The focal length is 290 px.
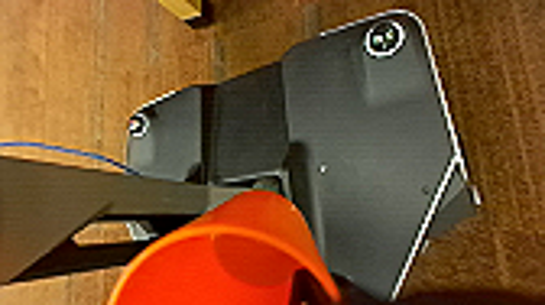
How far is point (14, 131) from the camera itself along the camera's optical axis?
1487 millimetres

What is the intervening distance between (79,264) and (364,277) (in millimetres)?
346

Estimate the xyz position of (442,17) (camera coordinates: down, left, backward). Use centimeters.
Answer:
(-30.9, -39.1, -66.9)

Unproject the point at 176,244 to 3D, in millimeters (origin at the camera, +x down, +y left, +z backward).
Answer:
(43, 44, -136)

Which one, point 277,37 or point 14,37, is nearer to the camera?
point 277,37

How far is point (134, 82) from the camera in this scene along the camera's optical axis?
3.670ft

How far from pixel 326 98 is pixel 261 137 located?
148mm

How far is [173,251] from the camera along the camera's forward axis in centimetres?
13.7

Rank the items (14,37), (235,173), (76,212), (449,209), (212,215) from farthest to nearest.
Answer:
(14,37) > (235,173) > (449,209) > (76,212) > (212,215)

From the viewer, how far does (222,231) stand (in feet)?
0.379

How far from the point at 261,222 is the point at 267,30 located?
840 mm

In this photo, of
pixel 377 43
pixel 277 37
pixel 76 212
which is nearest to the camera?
pixel 76 212

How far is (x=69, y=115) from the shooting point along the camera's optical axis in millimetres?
1299

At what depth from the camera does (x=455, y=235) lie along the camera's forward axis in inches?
24.32

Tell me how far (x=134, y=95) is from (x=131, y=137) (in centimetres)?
49.6

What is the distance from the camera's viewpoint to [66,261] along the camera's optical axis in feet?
0.878

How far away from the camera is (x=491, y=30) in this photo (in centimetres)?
62.7

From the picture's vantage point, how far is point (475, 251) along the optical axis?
0.601 m

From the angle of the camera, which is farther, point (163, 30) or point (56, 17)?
point (56, 17)

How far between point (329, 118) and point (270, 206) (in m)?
0.338

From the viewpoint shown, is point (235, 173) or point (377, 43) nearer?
point (377, 43)

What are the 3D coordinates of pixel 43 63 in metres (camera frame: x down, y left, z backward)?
(-0.442, 1.126, -1.445)

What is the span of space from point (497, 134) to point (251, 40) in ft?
2.207
